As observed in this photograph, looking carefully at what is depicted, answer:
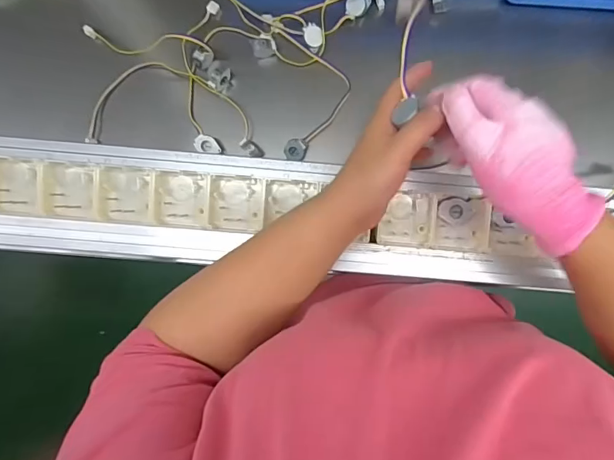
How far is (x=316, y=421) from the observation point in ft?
0.714

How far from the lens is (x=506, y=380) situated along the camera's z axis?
23.5 cm

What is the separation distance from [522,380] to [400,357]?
69mm

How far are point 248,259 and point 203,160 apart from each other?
0.435ft

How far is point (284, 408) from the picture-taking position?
0.228m

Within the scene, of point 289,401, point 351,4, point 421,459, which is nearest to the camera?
point 421,459

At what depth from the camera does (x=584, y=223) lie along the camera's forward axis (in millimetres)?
262

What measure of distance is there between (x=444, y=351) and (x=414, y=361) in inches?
0.89

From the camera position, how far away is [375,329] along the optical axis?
0.284 meters

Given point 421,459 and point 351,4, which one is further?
point 351,4

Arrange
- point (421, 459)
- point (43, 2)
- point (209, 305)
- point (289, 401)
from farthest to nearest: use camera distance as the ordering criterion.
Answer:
1. point (43, 2)
2. point (209, 305)
3. point (289, 401)
4. point (421, 459)

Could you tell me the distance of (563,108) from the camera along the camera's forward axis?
24.67 inches

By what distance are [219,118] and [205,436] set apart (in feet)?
2.048

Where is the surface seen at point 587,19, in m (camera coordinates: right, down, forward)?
(0.395, -0.295, 0.559)

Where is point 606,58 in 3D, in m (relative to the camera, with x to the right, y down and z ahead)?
(0.428, -0.244, 0.565)

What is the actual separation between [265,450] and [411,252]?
0.237 m

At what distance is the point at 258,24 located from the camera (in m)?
0.538

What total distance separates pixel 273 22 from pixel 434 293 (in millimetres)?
388

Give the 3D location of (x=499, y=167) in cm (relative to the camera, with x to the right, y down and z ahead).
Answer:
(12.4, -4.0, 26.2)

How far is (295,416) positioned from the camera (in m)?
0.222

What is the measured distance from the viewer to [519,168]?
0.848ft

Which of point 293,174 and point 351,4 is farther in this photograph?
point 351,4

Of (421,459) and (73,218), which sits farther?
(73,218)
